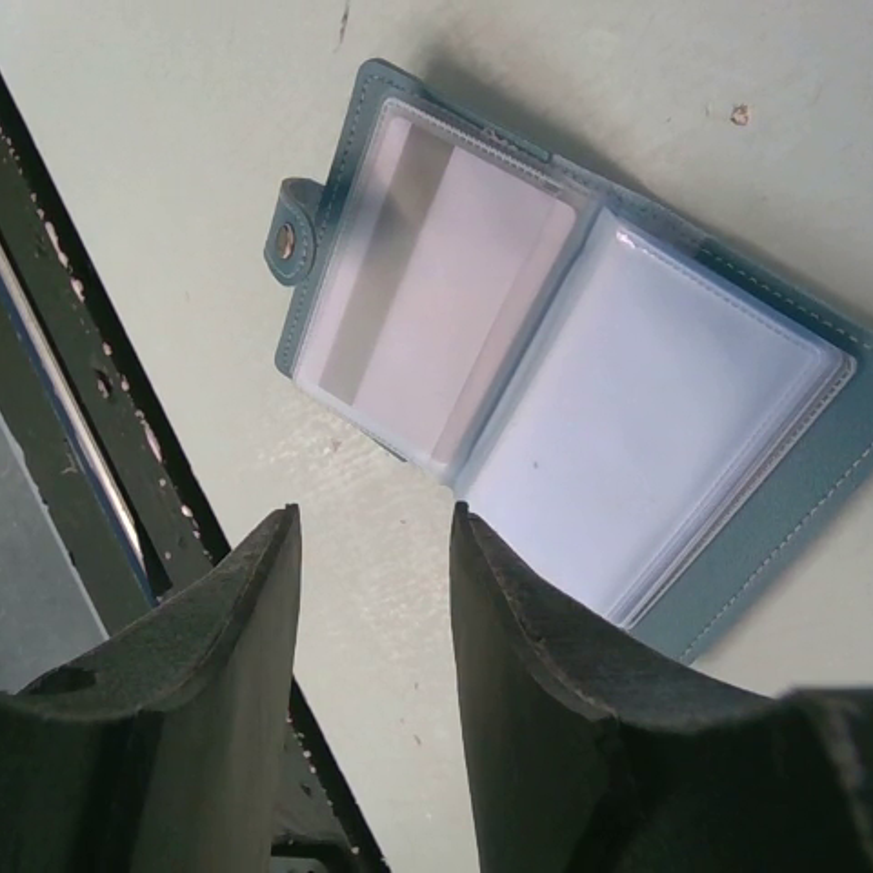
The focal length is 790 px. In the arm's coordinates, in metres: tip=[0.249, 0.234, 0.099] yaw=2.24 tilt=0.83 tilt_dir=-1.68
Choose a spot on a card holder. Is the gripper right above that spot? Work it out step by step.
Card holder: pixel (650, 408)
Going straight down, the gripper lands at: (554, 423)
Gap right in the picture ≈ 0.024 m
Gap up in the picture ≈ 0.010 m
Picture right, in the arm's axes = (cos(yaw), sin(yaw)) = (cos(2.24), sin(2.24)) = (-0.620, 0.784)
Picture up, in the arm's axes = (-sin(yaw), cos(yaw)) = (-0.784, -0.620)
Move = gap right × picture right + gap up × picture up = 0.024 × (-0.620, 0.784) + 0.010 × (-0.784, -0.620) = (-0.023, 0.013) m
New position = tip + move = (0.249, 0.234) + (-0.023, 0.013) = (0.226, 0.247) m
Distance to move = √((-0.023)² + 0.013²) = 0.026 m
Lined up (within 0.02 m)? 0.026 ≥ 0.02, so no
